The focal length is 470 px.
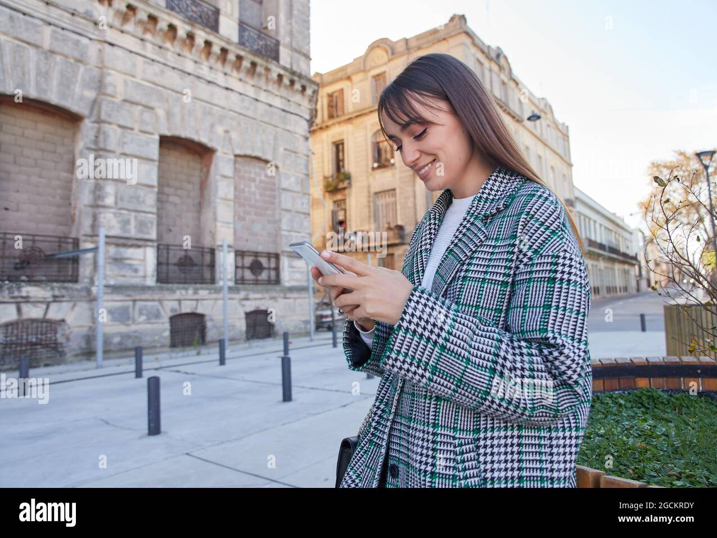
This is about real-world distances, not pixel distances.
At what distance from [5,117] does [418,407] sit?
1294cm

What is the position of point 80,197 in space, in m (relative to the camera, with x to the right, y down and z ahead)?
(-6.68, -1.72, 11.14)

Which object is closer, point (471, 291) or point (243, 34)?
point (471, 291)

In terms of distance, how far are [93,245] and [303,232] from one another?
6.93 m

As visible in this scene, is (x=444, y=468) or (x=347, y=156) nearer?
(x=444, y=468)

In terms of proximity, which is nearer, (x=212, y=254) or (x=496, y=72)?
(x=212, y=254)

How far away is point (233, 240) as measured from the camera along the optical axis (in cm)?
1421

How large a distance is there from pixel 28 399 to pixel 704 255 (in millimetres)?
8627

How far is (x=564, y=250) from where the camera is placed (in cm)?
106

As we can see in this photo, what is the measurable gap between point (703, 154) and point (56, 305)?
18.9 meters

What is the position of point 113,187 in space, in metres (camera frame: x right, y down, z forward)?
(-6.00, -1.99, 11.37)

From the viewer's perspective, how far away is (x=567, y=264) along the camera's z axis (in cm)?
104

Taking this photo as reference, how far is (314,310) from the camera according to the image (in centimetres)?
1726

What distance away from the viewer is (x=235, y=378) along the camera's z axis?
8397mm

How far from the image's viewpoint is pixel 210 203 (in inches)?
550

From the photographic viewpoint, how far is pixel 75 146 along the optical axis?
11455 mm

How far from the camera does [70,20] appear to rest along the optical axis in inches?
431

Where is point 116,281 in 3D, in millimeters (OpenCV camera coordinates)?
(-5872, 308, 11280)

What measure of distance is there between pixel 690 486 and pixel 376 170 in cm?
2746

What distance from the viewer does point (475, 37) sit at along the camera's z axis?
26.1 m

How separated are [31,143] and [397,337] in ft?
42.7
